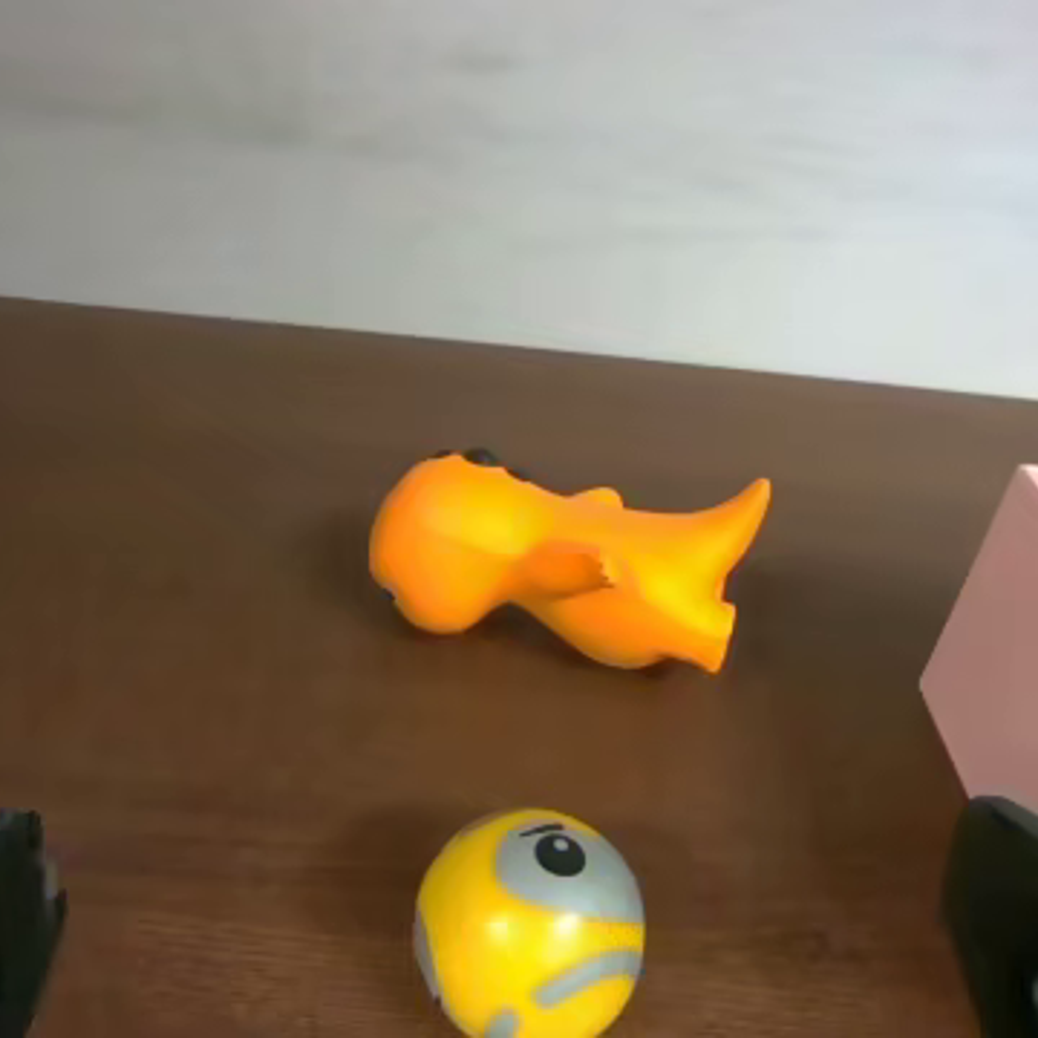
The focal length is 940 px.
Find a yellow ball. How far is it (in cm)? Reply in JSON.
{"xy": [529, 898], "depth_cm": 22.0}
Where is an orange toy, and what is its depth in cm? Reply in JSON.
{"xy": [612, 572], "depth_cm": 32.1}
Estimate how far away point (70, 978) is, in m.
0.242
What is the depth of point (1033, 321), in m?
0.599
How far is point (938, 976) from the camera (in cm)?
26.5
